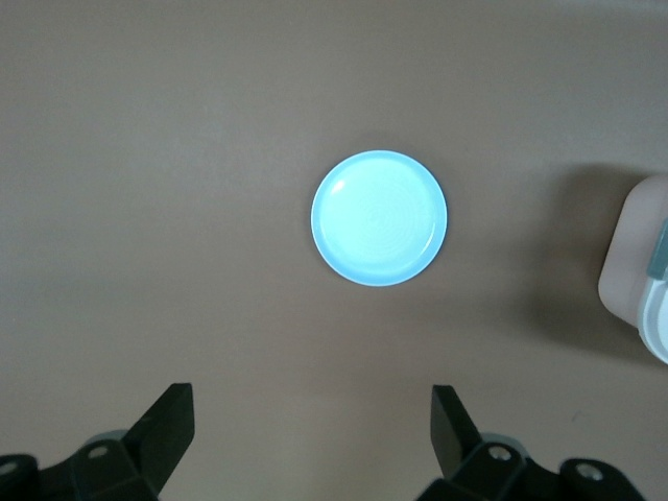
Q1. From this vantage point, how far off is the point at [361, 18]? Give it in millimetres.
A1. 538 mm

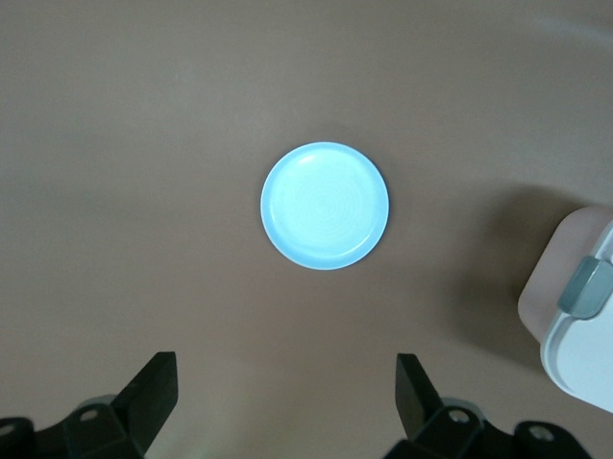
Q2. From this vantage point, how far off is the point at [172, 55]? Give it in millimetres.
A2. 546 mm

